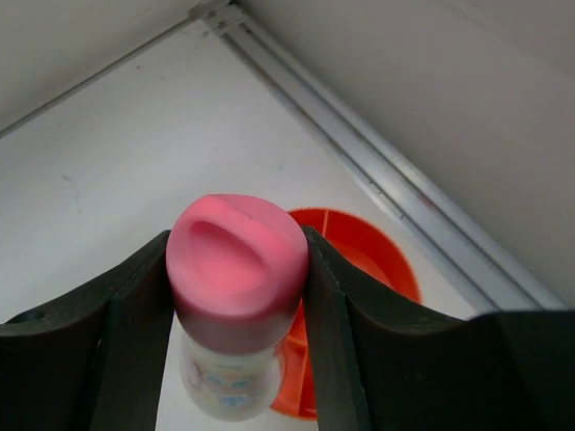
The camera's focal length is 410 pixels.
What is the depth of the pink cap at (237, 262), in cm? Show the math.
Actual size ≈ 4.8 cm
Opposite edges: (237, 195), (237, 353)
Size in the image = 353 - 195 = 158 px
Distance = focal length · actual size / size in the image = 410 · 4.8 / 158 = 12.5 cm
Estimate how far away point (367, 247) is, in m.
0.32
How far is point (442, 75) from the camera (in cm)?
36.9
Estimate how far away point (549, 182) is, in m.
0.33
